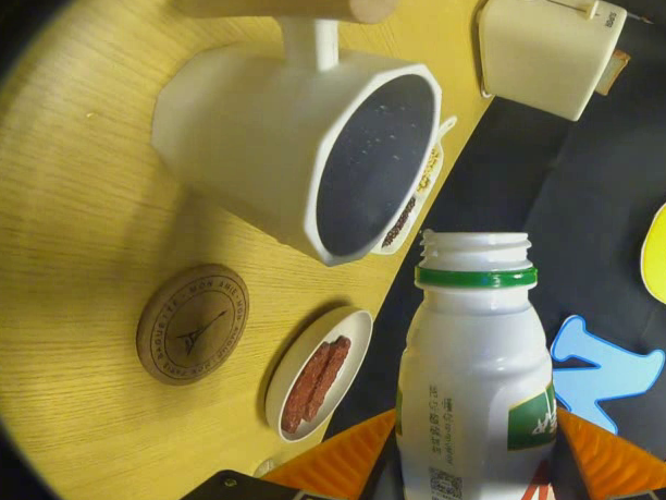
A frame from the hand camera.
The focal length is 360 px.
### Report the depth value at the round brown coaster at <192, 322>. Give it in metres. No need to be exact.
0.19 m.

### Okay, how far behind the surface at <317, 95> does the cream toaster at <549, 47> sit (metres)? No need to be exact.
0.20 m.

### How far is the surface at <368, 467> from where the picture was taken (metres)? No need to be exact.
0.09 m.

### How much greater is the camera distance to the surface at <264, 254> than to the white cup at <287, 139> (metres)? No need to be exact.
0.15 m.

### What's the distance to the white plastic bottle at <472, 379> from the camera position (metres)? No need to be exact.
0.08 m.

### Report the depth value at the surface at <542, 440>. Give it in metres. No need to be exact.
0.08 m.

